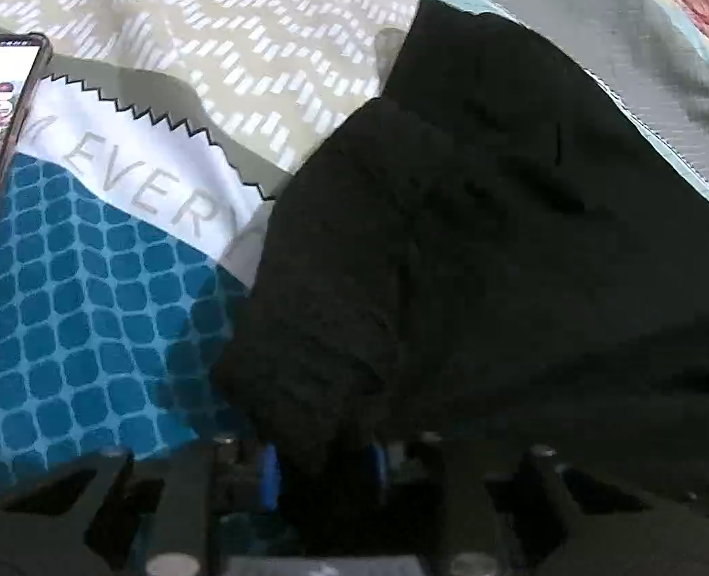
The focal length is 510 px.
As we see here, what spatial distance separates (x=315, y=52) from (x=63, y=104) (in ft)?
0.385

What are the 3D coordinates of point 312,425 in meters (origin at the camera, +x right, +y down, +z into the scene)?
(-0.011, 0.037, 0.134)

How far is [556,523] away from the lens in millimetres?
67

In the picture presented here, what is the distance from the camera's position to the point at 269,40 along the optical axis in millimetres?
211

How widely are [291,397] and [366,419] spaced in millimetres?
22

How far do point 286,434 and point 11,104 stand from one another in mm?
146

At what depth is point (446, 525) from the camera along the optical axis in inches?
2.62

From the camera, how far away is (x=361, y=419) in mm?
139

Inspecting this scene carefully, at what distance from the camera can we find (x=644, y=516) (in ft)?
0.206

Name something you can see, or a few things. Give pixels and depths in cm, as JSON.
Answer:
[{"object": "patterned bedspread", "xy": [188, 5], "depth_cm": 20.1}]

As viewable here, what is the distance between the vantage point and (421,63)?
249 millimetres

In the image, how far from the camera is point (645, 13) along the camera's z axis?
480 mm

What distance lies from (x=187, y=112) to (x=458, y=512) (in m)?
0.157

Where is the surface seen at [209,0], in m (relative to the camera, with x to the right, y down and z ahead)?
(-0.069, -0.141, 0.211)

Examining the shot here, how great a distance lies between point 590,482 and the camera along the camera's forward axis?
0.078 metres

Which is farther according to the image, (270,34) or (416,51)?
(416,51)

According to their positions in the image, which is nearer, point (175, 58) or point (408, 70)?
point (175, 58)

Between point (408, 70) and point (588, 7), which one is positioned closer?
point (408, 70)
